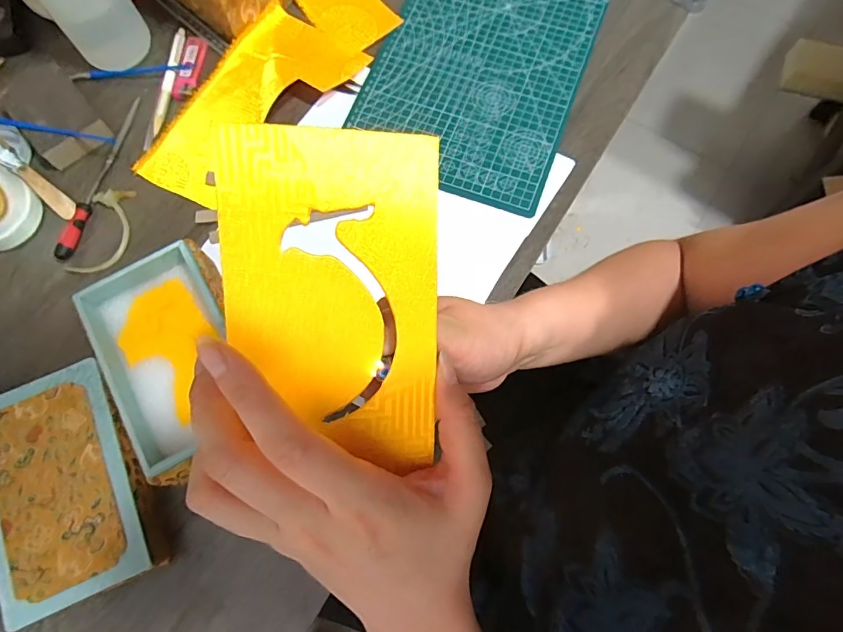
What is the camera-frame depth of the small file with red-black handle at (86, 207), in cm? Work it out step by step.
Edge pixels: (139, 99), (59, 261)
Actual span parallel to the image plane ≈ 18.2 cm
Span in pixels = sqrt((139 - 59)^2 + (261 - 99)^2) = 181 px
Focal length ≈ 440 px
Distance from the camera = focal length * actual span / span in pixels = 440 * 18.2 / 181 = 44.2 cm
